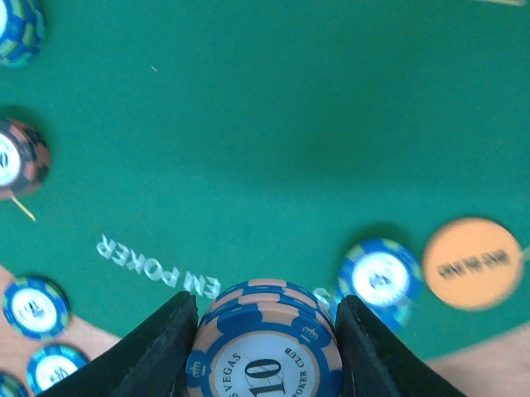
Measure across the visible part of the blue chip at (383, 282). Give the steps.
Real size: about 4.2 cm
Opposite edges: (340, 270), (419, 293)
Size in pixels = sqrt((419 - 340)^2 + (293 - 270)^2) = 82 px
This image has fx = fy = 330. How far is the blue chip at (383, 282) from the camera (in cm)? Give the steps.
Distance from the camera = focal length * real size / size in pixels = 330 * 4.2 / 82 = 16.9 cm
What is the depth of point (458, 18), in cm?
15.4
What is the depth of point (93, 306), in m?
0.185
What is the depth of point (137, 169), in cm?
17.1
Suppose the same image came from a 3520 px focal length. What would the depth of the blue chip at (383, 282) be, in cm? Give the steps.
Distance from the camera = focal length * real size / size in pixels = 3520 * 4.2 / 82 = 180.3 cm
